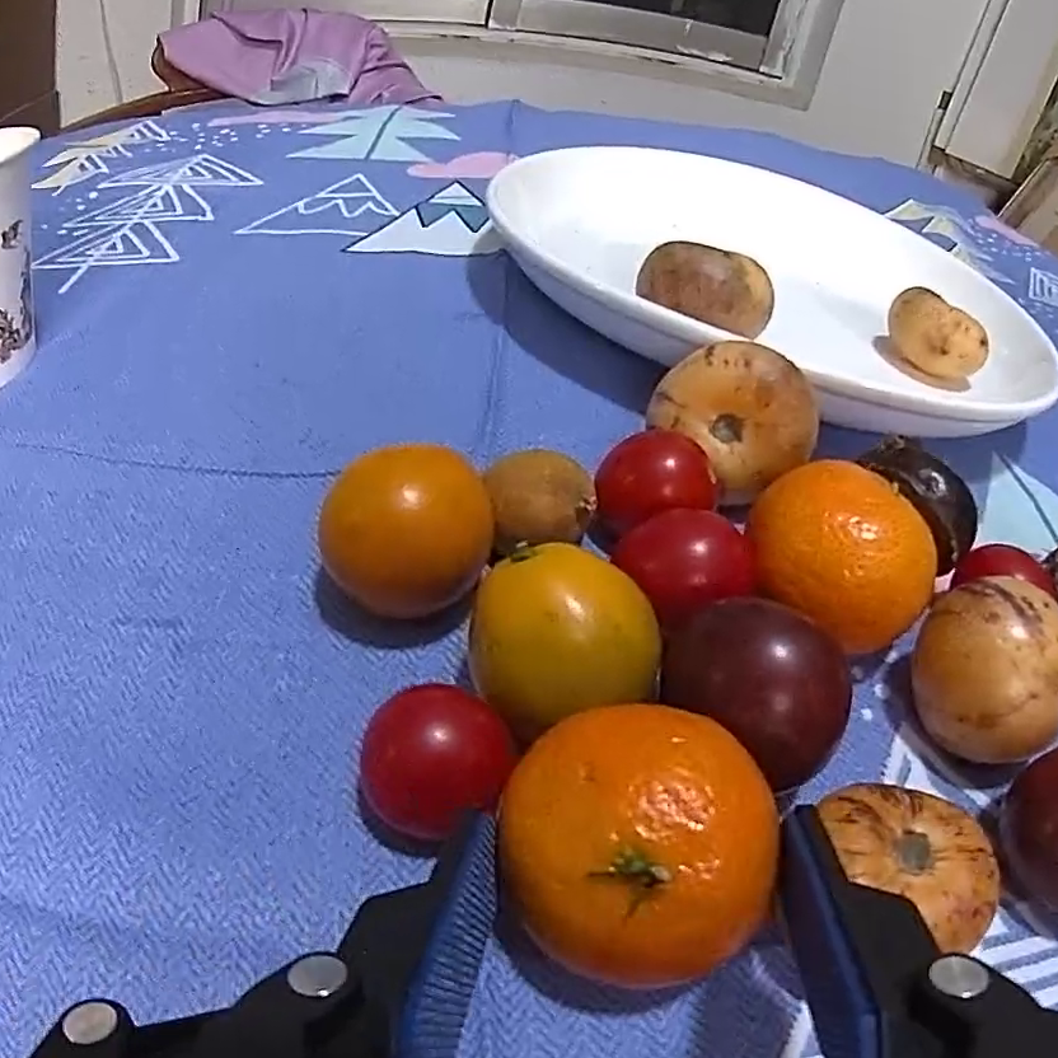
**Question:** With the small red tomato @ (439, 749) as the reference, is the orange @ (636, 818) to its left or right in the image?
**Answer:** right

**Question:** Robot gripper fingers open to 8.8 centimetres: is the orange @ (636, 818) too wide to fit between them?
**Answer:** No.

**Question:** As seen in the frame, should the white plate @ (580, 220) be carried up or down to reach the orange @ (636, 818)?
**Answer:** down

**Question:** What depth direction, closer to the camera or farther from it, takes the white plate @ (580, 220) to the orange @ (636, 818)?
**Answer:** closer

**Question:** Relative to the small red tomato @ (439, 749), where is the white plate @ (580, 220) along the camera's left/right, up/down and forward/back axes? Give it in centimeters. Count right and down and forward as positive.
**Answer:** [0.7, -21.2, 19.9]

